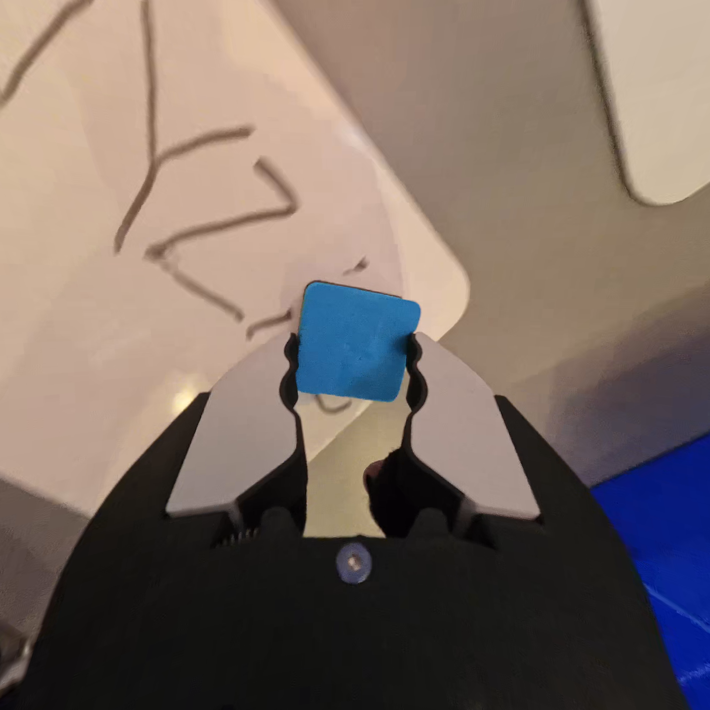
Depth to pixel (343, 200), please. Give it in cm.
13.2

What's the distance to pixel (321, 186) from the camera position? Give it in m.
0.129

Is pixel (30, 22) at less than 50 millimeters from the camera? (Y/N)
N.

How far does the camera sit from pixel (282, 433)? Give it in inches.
3.1

